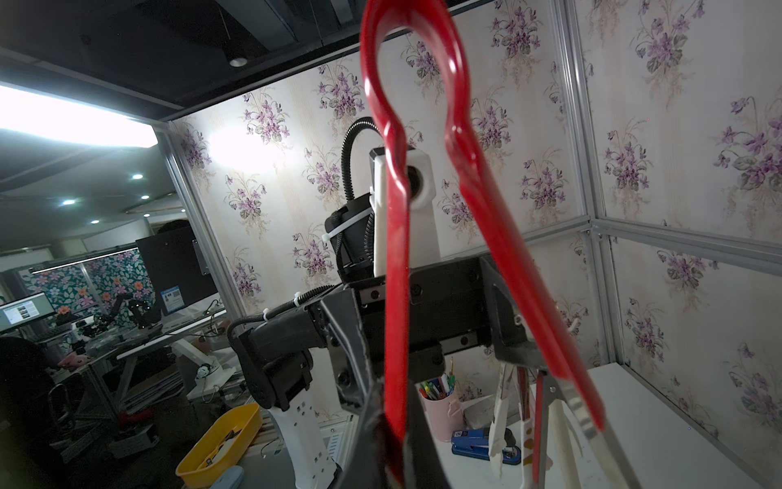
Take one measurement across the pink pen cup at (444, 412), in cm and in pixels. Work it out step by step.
True size ≈ 10.3 cm
Opposite edges: (441, 399), (450, 438)
Apparent size = √((450 − 441)² + (438 − 399)²) = 40 px
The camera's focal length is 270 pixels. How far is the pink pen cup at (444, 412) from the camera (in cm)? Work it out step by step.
Distance from the camera = focal length × true size ÷ apparent size = 270 × 10.3 ÷ 40 = 69.5 cm
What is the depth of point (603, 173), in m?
0.669
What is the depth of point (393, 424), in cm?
7.6
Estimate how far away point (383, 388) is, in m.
0.090
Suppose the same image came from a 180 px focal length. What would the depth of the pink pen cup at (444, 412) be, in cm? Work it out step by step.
Distance from the camera = focal length × true size ÷ apparent size = 180 × 10.3 ÷ 40 = 46.4 cm
